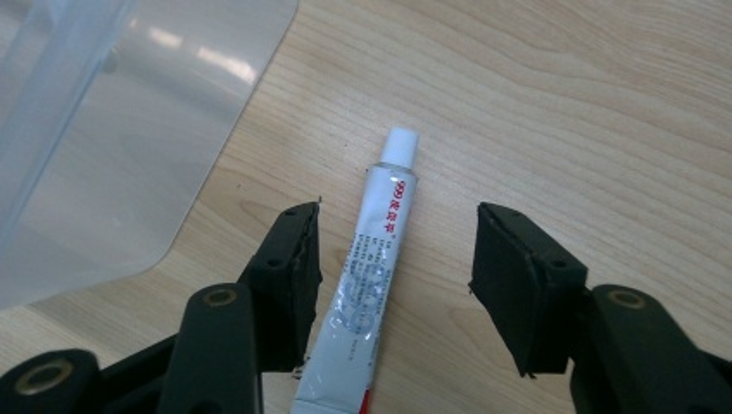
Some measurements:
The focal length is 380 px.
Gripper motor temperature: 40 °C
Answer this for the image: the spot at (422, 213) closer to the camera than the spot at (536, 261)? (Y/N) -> N.
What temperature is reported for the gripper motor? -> The reported gripper motor temperature is 40 °C.
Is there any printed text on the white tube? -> Yes, there is printed text on the white tube.
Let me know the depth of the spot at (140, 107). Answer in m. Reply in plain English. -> Its depth is about 0.181 meters.
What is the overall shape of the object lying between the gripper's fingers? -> The object is long and narrow, with a cap at one end.
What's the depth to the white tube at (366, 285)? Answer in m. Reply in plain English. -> Roughly 0.160 meters.
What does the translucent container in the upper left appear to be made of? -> Clear plastic
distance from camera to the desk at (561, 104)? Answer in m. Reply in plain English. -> That's 0.174 meters.
